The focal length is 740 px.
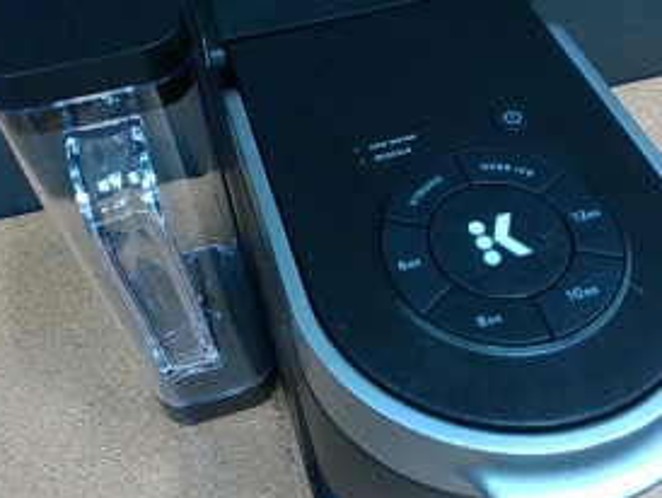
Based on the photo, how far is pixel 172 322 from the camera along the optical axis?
12.52 inches

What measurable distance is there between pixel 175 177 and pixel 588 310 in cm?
18.4

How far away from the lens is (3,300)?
1.840 feet

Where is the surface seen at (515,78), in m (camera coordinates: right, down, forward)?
(0.060, -0.055, 0.237)

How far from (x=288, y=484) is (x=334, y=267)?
0.31 m

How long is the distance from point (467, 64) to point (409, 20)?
2.9 cm

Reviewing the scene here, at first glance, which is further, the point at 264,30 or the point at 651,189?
the point at 264,30

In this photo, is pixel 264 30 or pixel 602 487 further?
pixel 264 30

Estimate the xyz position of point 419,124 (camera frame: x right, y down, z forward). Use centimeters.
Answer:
(2.7, -3.8, 22.7)

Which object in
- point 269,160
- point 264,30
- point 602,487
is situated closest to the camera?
point 602,487

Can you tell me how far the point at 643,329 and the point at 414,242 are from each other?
6.2cm

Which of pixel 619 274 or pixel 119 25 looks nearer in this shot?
pixel 619 274

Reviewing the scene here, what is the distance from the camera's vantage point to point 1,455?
1.613 feet

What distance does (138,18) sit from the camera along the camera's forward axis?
26.4 cm

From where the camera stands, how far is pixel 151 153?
0.29m

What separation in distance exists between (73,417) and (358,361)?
379mm

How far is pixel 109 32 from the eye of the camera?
260 millimetres

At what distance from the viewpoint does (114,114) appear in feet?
0.89

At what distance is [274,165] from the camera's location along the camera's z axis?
22.1 cm

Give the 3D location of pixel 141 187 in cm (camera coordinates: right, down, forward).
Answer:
(-6.6, -2.2, 26.4)

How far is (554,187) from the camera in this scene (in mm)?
209

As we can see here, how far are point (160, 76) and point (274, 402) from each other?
29.0cm

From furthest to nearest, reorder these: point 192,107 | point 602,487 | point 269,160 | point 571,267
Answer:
1. point 192,107
2. point 269,160
3. point 571,267
4. point 602,487
